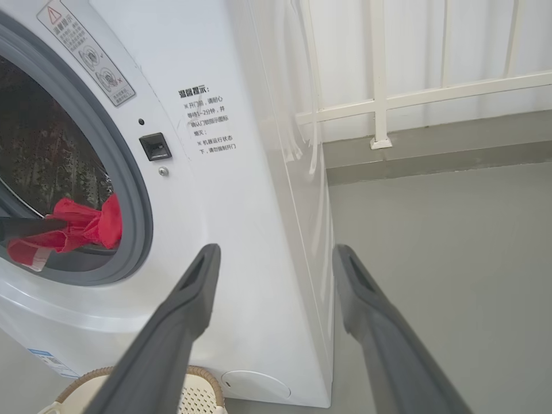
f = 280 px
Comparing the clothes @ (83, 229) and the surface at (341, 156), the smaller distance from the camera belongs to the clothes @ (83, 229).
In camera coordinates, the white railing @ (418, 98) has a depth of 86 centimeters.
The range from the camera to the surface at (413, 94) is 86 centimeters.
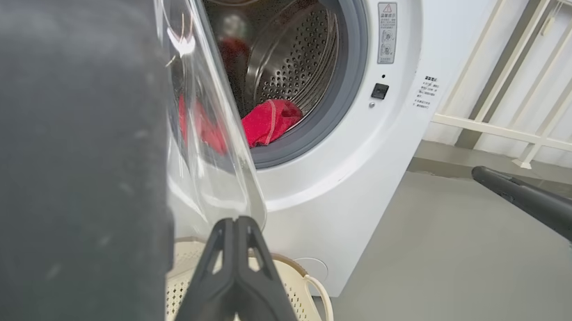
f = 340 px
Comparing the surface at (255, 100) and the surface at (319, 171), the smaller distance from the camera belongs to the surface at (319, 171).
In camera coordinates, the surface at (525, 140) has a depth of 146 centimeters.
The range from the camera to the surface at (435, 320) is 75 centimeters.
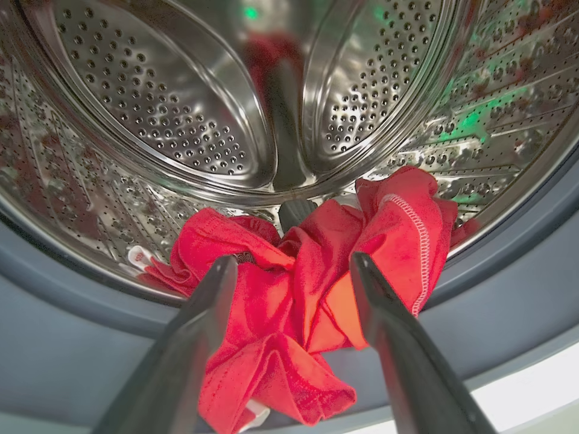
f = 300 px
In camera coordinates, the bright red crumpled clothes @ (284, 313) has a depth of 17 centimeters.
The range from the camera to the surface at (79, 105) is 26 centimeters.
